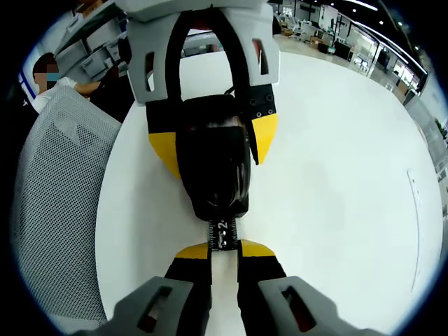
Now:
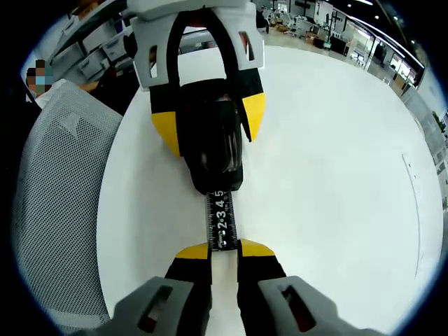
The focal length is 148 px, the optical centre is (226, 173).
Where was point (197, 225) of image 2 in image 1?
hidden
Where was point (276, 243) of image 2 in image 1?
hidden
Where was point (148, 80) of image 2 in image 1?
[143, 93]
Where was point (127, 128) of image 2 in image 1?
[127, 136]
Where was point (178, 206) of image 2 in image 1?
[179, 224]
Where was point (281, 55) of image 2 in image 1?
[286, 61]
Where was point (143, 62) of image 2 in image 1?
[138, 72]
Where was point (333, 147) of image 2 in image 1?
[338, 162]
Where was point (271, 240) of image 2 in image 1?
hidden
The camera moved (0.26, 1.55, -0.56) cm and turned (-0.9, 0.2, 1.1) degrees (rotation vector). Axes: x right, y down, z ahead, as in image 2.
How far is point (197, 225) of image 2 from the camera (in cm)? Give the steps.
In image 1: hidden, so can't triangulate
Depth by eye: about 13.4 cm
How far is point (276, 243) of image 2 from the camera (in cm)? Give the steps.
In image 1: hidden, so can't triangulate
Depth by eye: about 12.1 cm
